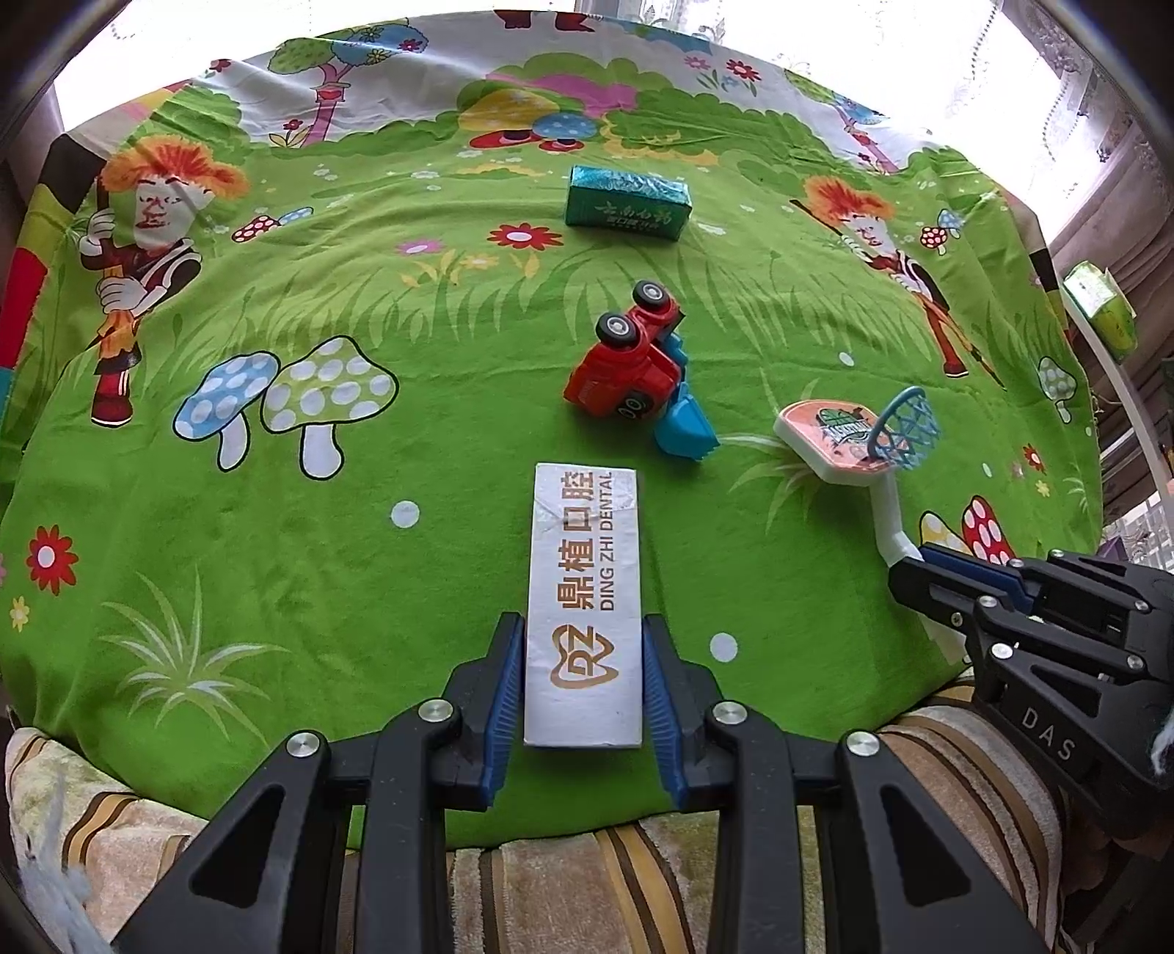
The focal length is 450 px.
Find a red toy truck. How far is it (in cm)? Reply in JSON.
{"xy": [628, 360], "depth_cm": 14.3}
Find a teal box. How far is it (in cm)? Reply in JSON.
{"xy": [629, 204], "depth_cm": 21.1}
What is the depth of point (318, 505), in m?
0.14
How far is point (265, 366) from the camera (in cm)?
15.5
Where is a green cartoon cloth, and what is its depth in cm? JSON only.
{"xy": [221, 558], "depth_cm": 12.0}
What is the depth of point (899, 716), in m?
0.13
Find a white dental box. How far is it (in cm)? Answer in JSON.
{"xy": [584, 610], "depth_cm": 11.6}
